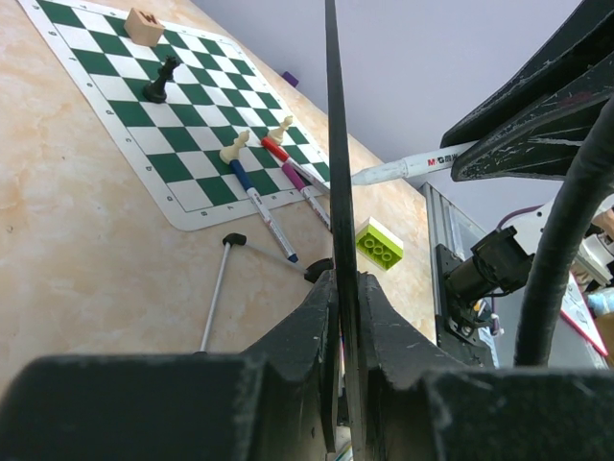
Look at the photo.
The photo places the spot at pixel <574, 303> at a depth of 100.3 cm.
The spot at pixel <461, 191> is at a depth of 89.9 cm.
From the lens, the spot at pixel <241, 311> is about 38.1 cm away.
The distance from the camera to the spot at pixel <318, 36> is 76.8 cm.
